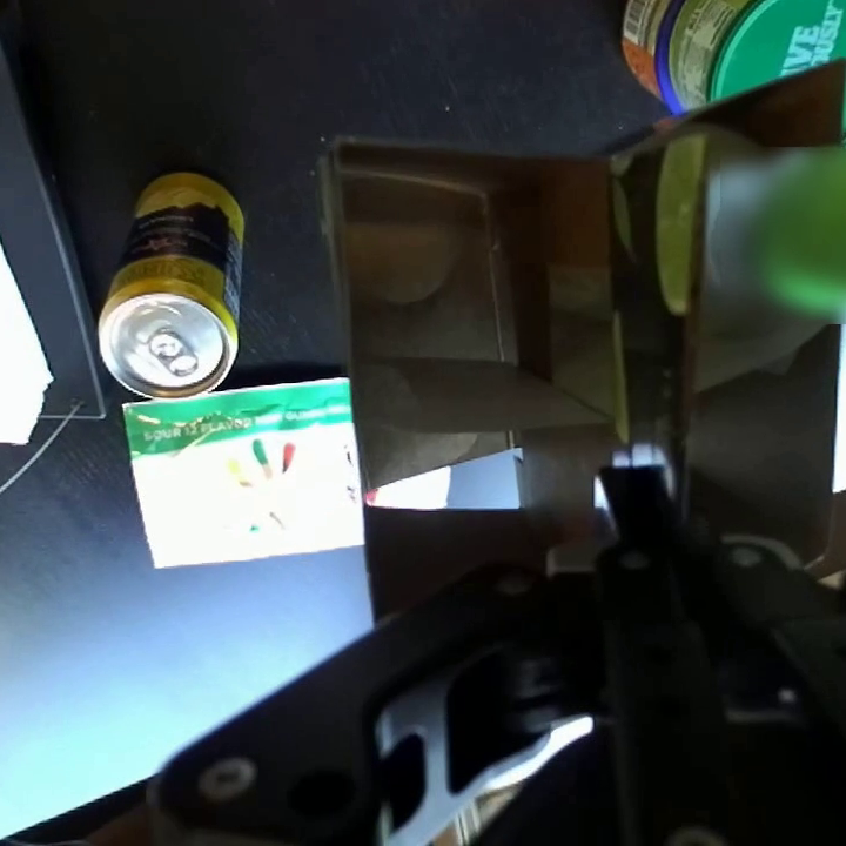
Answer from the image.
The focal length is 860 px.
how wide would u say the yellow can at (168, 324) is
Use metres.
0.055 metres
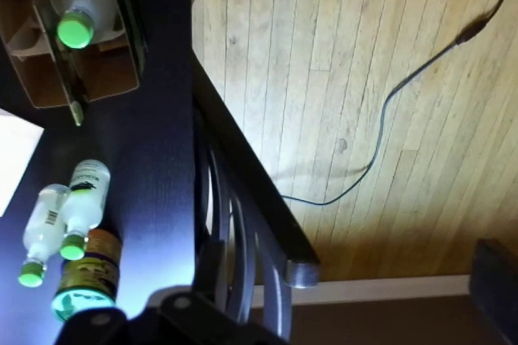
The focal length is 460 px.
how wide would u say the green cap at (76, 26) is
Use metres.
0.028 metres
